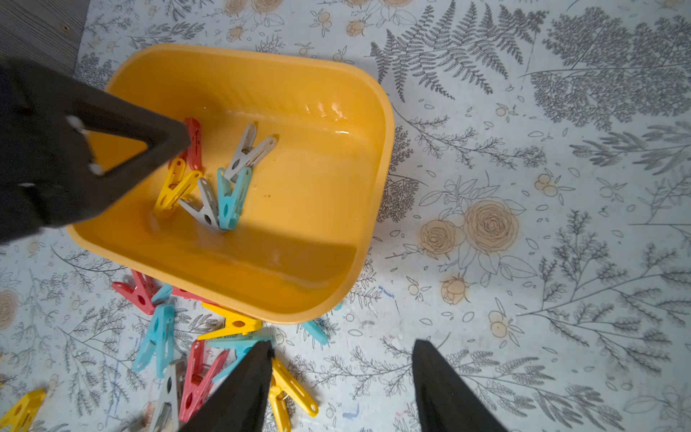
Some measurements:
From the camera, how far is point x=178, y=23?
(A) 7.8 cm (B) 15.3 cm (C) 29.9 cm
(C)
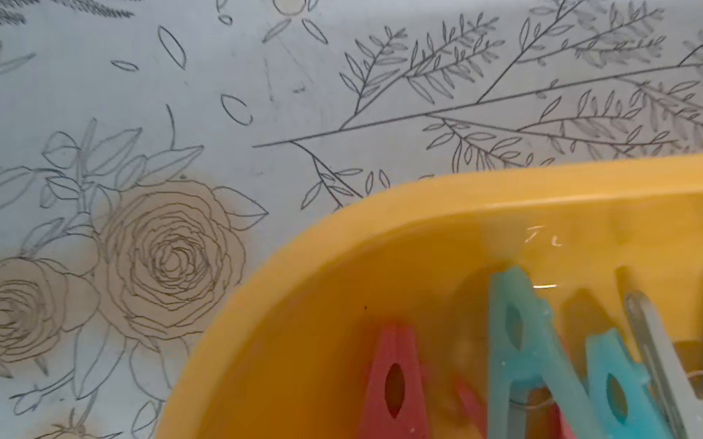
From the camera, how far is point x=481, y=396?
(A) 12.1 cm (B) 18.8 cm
(A)
